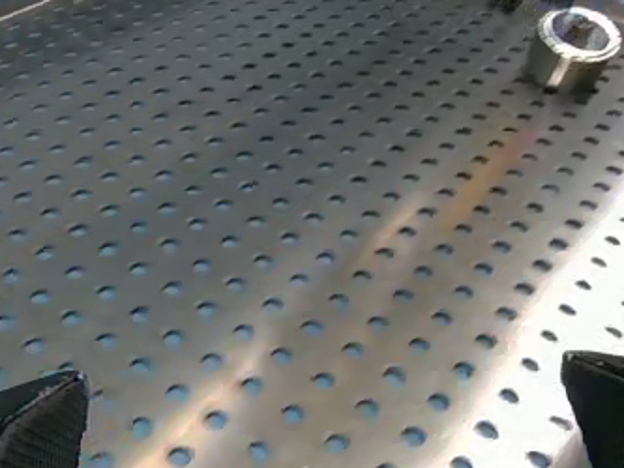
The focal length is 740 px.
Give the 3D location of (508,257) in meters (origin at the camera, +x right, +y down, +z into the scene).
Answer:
(0.078, 0.010, 0.301)

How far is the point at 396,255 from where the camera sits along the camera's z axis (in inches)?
11.58

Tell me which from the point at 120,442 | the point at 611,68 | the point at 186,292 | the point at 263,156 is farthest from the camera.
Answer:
the point at 611,68

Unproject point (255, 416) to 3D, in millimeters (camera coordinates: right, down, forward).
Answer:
(-18, 57, 226)

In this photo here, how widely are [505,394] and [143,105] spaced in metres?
0.220

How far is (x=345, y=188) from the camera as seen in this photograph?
1.069 feet

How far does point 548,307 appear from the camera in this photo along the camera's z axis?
0.281 m

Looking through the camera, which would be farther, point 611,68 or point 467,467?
point 611,68

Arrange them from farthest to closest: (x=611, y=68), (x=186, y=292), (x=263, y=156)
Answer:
(x=611, y=68), (x=263, y=156), (x=186, y=292)

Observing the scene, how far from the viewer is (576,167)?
35.5 centimetres

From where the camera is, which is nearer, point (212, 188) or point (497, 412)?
point (497, 412)

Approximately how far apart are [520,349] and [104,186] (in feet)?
0.593

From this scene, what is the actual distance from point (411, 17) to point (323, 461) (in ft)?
1.070

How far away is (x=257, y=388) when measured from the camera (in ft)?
0.776

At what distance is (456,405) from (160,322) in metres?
0.104

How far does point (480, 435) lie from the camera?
234 millimetres

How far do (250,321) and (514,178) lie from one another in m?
0.152

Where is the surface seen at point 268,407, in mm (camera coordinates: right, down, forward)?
(-14, 55, 230)

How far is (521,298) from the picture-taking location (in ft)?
0.931

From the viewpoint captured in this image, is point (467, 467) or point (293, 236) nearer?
point (467, 467)

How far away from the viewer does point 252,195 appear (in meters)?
0.314

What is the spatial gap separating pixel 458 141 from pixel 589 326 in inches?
4.75

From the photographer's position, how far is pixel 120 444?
0.698 feet
